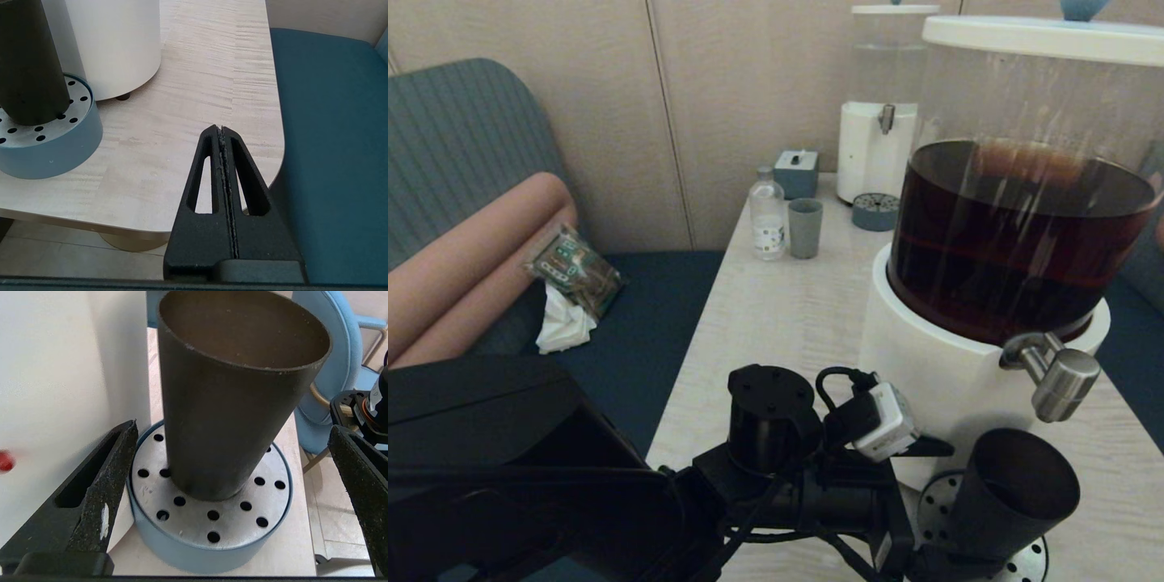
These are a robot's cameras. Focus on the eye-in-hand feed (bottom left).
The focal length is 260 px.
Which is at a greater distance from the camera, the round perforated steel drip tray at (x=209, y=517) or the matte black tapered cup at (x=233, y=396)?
round perforated steel drip tray
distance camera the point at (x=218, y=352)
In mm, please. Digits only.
156
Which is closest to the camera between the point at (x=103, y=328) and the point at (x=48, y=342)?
point at (x=48, y=342)
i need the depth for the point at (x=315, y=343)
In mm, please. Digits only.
120
